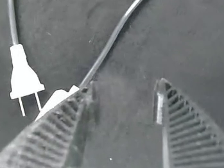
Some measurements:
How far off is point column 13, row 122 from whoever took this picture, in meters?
0.229 m
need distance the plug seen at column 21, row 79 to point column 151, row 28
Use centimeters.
10.9 cm
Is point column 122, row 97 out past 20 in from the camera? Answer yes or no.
no
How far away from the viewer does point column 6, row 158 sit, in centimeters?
9.1 cm
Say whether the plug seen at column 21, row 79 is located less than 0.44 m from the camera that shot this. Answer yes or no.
yes
